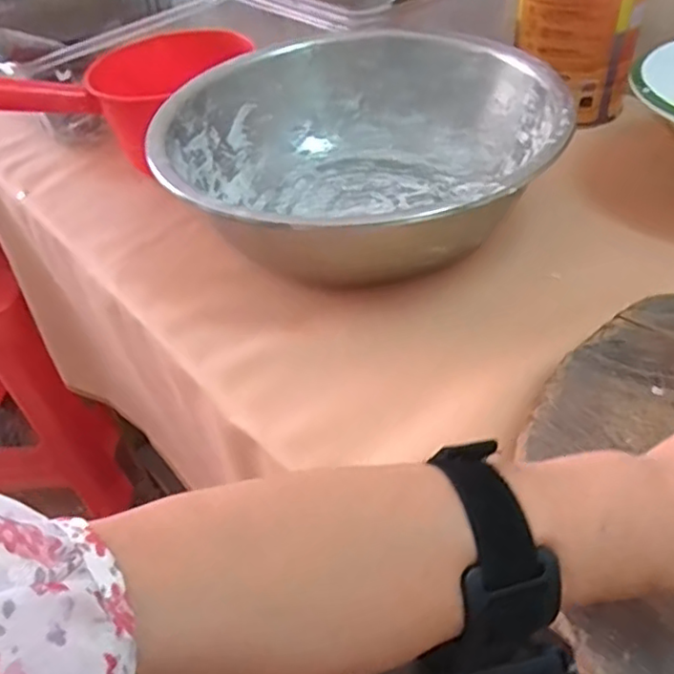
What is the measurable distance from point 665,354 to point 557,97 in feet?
0.79

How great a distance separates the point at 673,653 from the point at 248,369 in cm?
31.1

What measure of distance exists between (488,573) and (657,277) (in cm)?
39.1

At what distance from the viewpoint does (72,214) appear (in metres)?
0.65

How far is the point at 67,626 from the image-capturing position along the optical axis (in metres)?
0.14

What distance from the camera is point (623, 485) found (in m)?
0.23

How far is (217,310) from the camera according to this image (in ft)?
1.75

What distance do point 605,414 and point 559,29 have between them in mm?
447

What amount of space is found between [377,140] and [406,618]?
0.57 m

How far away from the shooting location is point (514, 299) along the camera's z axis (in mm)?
486

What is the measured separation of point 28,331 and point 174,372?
1.968ft

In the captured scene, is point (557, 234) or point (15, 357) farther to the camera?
point (15, 357)

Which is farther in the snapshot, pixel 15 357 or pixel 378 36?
pixel 15 357

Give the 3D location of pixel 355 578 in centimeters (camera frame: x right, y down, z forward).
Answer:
(0.6, 7.2, 18.9)

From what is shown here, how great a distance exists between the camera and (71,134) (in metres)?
0.76

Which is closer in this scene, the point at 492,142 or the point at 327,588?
the point at 327,588

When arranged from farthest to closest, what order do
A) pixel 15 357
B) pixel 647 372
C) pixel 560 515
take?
pixel 15 357 → pixel 647 372 → pixel 560 515

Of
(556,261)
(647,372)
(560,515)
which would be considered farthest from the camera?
(556,261)

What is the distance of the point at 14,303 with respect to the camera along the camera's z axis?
953mm

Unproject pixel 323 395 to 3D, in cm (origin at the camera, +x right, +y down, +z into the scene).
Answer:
(-1.0, 4.2, 45.3)

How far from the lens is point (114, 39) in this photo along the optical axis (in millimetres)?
699

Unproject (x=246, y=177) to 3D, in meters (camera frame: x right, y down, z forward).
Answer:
(-0.091, -0.162, 0.646)

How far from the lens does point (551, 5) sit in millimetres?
621
